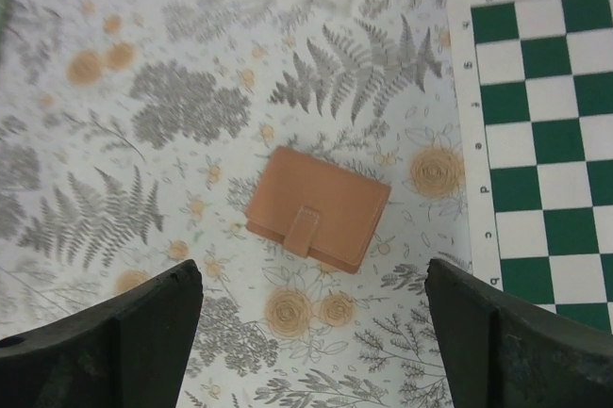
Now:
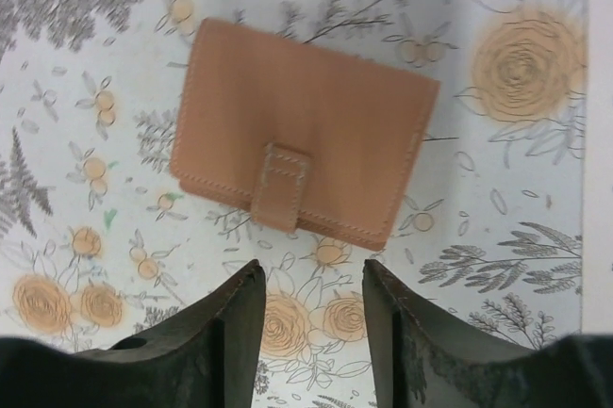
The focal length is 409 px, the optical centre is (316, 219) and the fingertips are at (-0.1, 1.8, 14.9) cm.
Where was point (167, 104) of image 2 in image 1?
[249, 174]
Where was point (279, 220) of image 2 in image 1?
[298, 249]
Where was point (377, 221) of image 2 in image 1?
[354, 252]
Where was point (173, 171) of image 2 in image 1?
[244, 212]
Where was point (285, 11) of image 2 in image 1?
[319, 136]
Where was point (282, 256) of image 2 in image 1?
[299, 265]
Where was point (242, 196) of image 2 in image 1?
[281, 232]
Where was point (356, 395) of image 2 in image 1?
[336, 369]
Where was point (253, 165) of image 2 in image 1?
[289, 216]
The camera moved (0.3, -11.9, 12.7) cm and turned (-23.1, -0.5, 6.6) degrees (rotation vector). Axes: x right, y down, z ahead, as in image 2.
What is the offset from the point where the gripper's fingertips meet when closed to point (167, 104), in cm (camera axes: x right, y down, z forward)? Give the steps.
In image 1: (249, 174)
Lens distortion: small
Corrected for the turn = (249, 174) rotated by (23.1, 0.5, -6.6) degrees = (228, -1)
Shift in y = -1 - 104 = -105 px
Pixels from centre = -1 - 219 = -220 px
Depth = (focal length × move down - pixels from centre × move ahead) / shift = (409 × (-11.9) - (-220) × 12.7) / (-105) = (-4867.1 - (-2794)) / (-105) = -2073.1 / (-105) = 19.7 cm
Right of the camera = (x - centre x) × depth / focal length = (167 - 316) × 19.7 / 409 = -7.2 cm
Down from the camera = (y - centre y) × depth / focal length = (104 - 219) × 19.7 / 409 = -5.5 cm
From the fingertips = (right, down, depth) - fingertips = (-7.2, -5.5, 19.7) - (-0.1, 1.8, 14.9) = (-7.1, -7.3, 4.8) cm
Between the fingers? no
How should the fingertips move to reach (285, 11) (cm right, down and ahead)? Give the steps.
In image 1: (319, 136)
Lens distortion: small
Corrected for the turn = (319, 136) rotated by (23.1, 0.5, -6.6) degrees = (301, -62)
Shift in y = -62 - 11 = -73 px
Pixels from centre = -62 - 219 = -281 px
Depth = (focal length × move down - pixels from centre × move ahead) / shift = (409 × (-11.9) - (-281) × 12.7) / (-73) = (-4867.1 - (-3568.7)) / (-73) = -1298.4 / (-73) = 17.8 cm
Right of the camera = (x - centre x) × depth / focal length = (285 - 316) × 17.8 / 409 = -1.3 cm
Down from the camera = (y - centre y) × depth / focal length = (11 - 219) × 17.8 / 409 = -9.1 cm
From the fingertips = (right, down, depth) - fingertips = (-1.3, -9.1, 17.8) - (-0.1, 1.8, 14.9) = (-1.2, -10.9, 2.9) cm
Between the fingers? no
